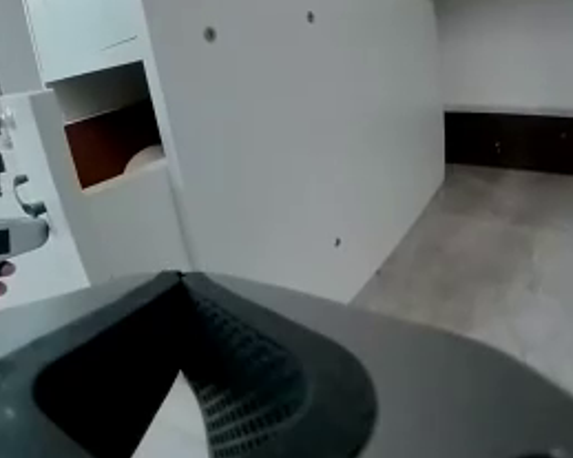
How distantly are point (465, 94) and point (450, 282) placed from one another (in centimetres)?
31.4

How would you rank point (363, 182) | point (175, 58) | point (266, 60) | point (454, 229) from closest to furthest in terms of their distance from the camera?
point (175, 58)
point (266, 60)
point (363, 182)
point (454, 229)

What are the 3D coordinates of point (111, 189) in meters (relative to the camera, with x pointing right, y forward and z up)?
(-0.085, 0.151, 0.016)

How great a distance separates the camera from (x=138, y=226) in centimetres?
17.0

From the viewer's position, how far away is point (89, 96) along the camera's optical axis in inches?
13.80

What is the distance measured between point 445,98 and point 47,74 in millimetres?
602

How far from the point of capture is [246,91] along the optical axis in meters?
0.185

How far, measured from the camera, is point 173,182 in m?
0.173

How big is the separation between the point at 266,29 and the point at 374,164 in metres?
0.192

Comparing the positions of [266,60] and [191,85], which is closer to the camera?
[191,85]

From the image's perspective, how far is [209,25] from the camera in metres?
0.151

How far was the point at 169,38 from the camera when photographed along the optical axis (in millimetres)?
137

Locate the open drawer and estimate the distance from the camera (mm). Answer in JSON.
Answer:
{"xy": [120, 151], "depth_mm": 401}

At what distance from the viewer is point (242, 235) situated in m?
0.217

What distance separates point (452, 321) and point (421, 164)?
20.8cm

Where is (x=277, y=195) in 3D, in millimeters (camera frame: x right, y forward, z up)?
(-6, 232, 22)

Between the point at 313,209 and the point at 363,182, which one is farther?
the point at 363,182

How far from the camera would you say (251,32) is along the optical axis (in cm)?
17.5
